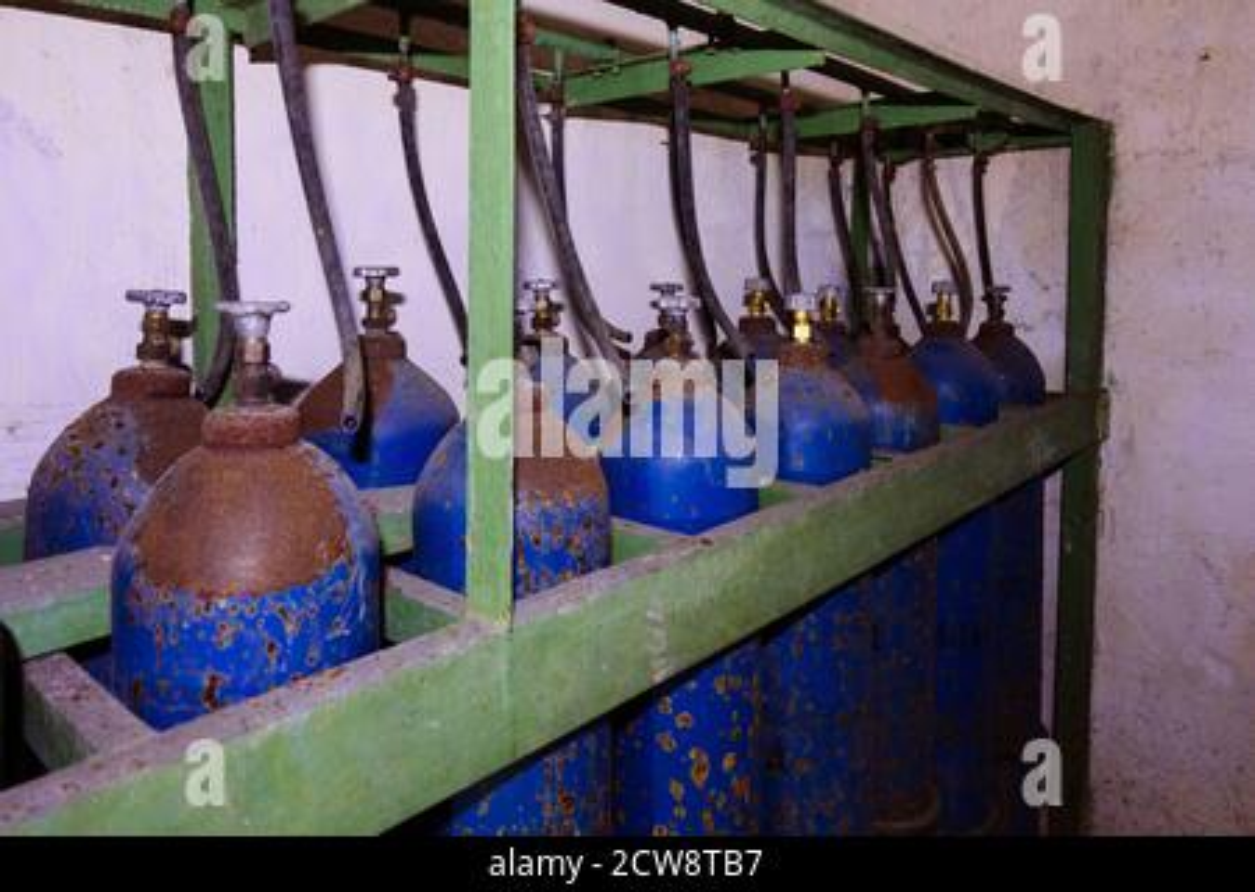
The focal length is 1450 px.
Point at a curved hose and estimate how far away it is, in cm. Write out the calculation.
Pixel: (559, 216)
Edges: (520, 48), (623, 377)
Span in pixels = √((623 - 520)² + (377 - 48)²) = 345 px
Physical span ≈ 46.3 cm
Depth = focal length × physical span / span in pixels = 1450 × 46.3 / 345 = 194.6 cm
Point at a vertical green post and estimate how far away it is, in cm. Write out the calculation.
Pixel: (1080, 469)
Edges: (1069, 832), (1091, 124)
Span in pixels = √((1091 - 1069)² + (832 - 124)²) = 708 px
Physical span ≈ 155.0 cm
Depth = focal length × physical span / span in pixels = 1450 × 155.0 / 708 = 317.4 cm
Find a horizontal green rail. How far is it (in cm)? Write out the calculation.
Pixel: (698, 76)
Edges: (567, 90), (821, 54)
Span in pixels = √((821 - 567)² + (90 - 54)²) = 257 px
Physical span ≈ 42.9 cm
Depth = focal length × physical span / span in pixels = 1450 × 42.9 / 257 = 242.0 cm
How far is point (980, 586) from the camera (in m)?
2.707
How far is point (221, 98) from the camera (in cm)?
215.7
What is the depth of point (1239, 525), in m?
3.060
